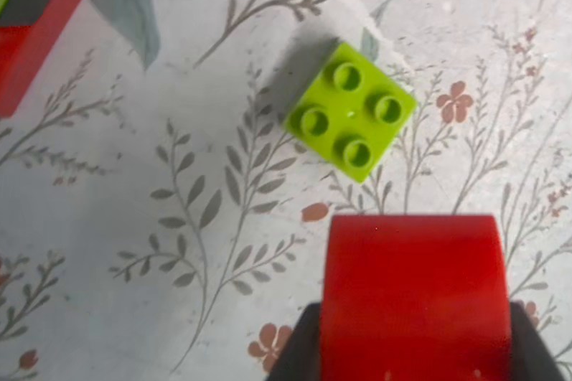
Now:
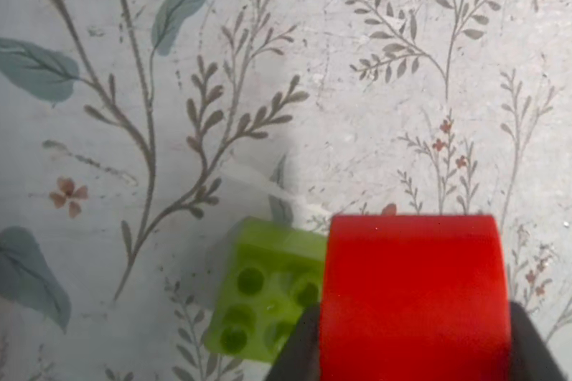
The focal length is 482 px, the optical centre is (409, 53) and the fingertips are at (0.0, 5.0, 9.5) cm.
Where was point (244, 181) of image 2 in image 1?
[348, 6]
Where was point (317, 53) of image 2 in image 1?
out of view
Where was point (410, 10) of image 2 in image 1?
out of view
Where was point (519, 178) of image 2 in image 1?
out of view
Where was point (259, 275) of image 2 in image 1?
[356, 76]
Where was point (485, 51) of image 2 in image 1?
out of view
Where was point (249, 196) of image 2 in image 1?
[347, 21]
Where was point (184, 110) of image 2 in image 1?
out of view
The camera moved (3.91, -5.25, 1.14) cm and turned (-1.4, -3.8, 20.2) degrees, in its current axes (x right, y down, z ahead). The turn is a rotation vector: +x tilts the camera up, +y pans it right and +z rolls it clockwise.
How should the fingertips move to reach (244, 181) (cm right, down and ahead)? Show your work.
Same point in image 1: (348, 6)
Lens distortion: small
Without the rotation = (348, 6) rotated by (1.4, 3.8, -20.2) degrees = (365, 13)
Disparity in y = 13 - 181 = -168 px
Pixels from centre = 13 - 53 = -40 px
Depth = (focal length · move down - pixels from centre · move ahead) / disparity = (482 · (-5.25) - (-40) · 1.14) / (-168) = (-2530.5 - (-45.6)) / (-168) = -2484.9 / (-168) = 14.8 cm
Right of the camera ≈ -5.1 cm
Down from the camera ≈ 3.7 cm
Offset = (right, down, depth) - fingertips = (-5.1, 3.7, 14.8) - (0.0, 5.0, 9.5) = (-5.1, -1.3, 5.3) cm
Between the fingers? no
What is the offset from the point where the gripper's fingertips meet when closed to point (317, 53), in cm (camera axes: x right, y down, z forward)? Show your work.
Same point in image 1: out of view, so can't triangulate
Estimated depth ≈ 16.0 cm
Right of the camera = (x - centre x) · depth / focal length = (317 - 409) · 16.0 / 482 = -3.1 cm
Down from the camera = (y - centre y) · depth / focal length = (53 - 53) · 16.0 / 482 = 0.0 cm
Offset = (right, down, depth) - fingertips = (-3.1, 0.0, 16.0) - (0.0, 5.0, 9.5) = (-3.1, -5.0, 6.5) cm
Between the fingers? no
